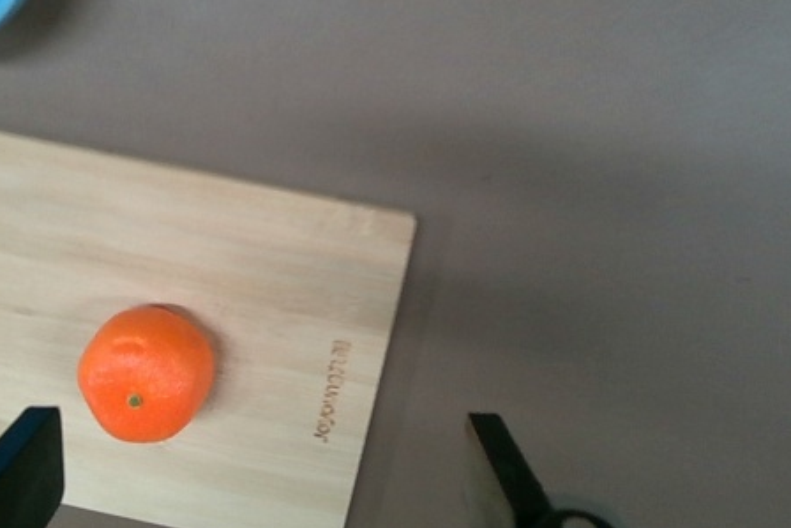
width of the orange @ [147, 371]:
7.3 cm.
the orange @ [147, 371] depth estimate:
36.6 cm.
